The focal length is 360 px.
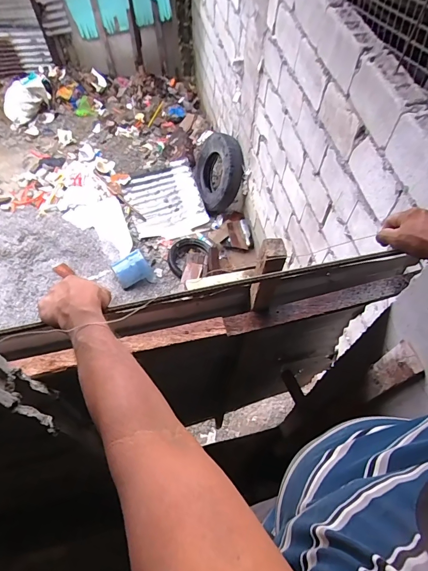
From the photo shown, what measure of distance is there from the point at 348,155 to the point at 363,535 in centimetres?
189.7

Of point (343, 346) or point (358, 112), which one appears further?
point (343, 346)

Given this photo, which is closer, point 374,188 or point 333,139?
point 374,188

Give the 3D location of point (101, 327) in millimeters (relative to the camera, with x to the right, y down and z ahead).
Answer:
(-133, 51, 418)

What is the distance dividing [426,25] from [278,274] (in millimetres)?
1516

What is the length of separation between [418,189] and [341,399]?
2.844ft

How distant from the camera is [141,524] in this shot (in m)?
0.229

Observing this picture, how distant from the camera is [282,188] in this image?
271.4 centimetres

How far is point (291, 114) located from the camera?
2.410 metres

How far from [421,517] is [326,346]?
1441mm

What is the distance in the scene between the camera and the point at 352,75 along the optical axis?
171.9 centimetres

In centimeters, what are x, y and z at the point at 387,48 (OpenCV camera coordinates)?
(75.6, -101.5, 166.9)

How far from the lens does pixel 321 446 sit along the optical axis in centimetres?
41.8

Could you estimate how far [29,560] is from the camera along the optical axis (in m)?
0.988

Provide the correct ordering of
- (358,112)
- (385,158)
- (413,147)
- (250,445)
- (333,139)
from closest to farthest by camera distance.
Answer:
(413,147) < (385,158) < (358,112) < (333,139) < (250,445)

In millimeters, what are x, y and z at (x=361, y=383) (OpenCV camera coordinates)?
(445, 299, 1040)

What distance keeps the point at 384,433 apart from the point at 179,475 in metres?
0.236

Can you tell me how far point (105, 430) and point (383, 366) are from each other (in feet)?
2.722

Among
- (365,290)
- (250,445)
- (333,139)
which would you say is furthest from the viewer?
(250,445)

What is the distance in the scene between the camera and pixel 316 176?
2.210m

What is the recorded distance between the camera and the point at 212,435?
244.2cm

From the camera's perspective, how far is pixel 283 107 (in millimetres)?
2492

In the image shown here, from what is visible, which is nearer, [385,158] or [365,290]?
[365,290]
